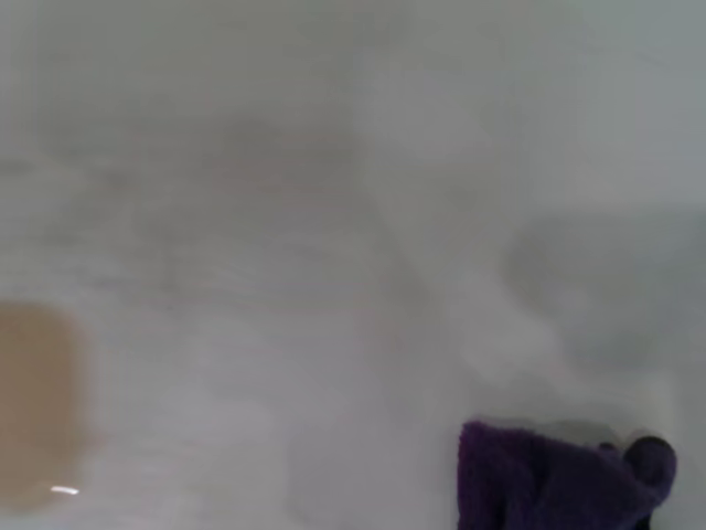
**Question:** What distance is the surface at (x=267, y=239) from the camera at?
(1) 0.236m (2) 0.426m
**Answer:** (1)

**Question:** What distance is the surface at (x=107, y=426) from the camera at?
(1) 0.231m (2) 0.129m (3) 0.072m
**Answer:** (1)

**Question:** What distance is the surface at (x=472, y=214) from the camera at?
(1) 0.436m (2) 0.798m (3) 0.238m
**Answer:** (3)

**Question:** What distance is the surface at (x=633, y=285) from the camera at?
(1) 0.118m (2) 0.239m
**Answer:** (2)

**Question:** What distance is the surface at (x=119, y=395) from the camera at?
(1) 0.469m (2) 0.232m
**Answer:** (2)

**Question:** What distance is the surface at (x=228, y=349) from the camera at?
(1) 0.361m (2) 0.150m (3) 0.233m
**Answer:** (3)

